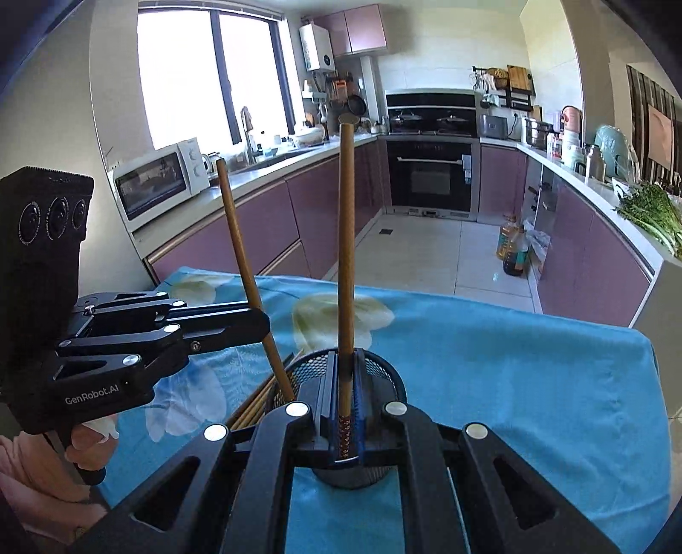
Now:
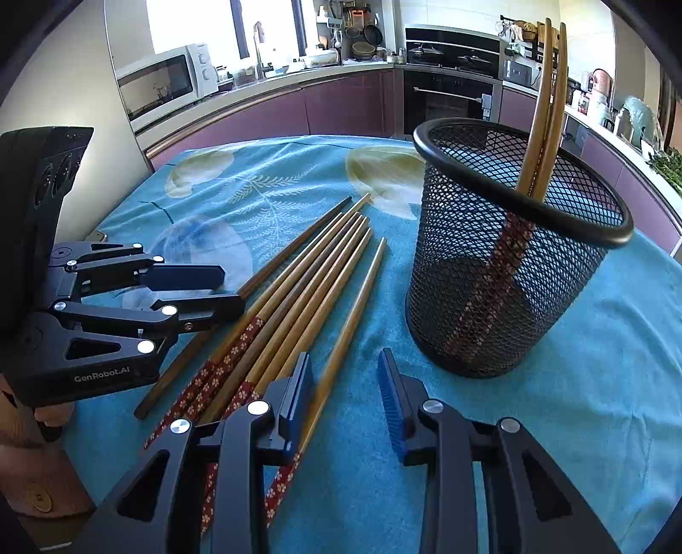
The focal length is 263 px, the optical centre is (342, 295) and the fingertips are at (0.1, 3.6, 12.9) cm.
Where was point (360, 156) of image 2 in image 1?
[303, 307]
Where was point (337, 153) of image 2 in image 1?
[288, 302]
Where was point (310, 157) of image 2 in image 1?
[268, 305]
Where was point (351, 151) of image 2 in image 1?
[297, 301]
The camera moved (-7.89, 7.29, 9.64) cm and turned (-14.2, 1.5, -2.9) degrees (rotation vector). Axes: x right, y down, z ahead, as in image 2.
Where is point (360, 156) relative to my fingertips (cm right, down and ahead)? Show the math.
In image 1: (303, 307)
Lens distortion: too large to triangulate
Estimated depth ≈ 24.9 cm
Right of the camera ≈ 1.9 cm
Down from the camera ≈ -14.6 cm
From the fingertips = (right, down, depth) − fingertips = (1.9, -14.6, 24.9) − (0.1, 3.6, 12.9) = (1.8, -18.2, 12.0) cm
Between the fingers? no
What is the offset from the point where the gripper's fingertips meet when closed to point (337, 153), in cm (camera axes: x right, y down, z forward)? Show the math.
In image 1: (288, 302)
Lens distortion: too large to triangulate
Estimated depth ≈ 25.9 cm
Right of the camera ≈ -0.6 cm
Down from the camera ≈ -15.6 cm
From the fingertips = (right, down, depth) − fingertips = (-0.6, -15.6, 25.9) − (0.1, 3.6, 12.9) = (-0.7, -19.2, 13.0) cm
Between the fingers? no
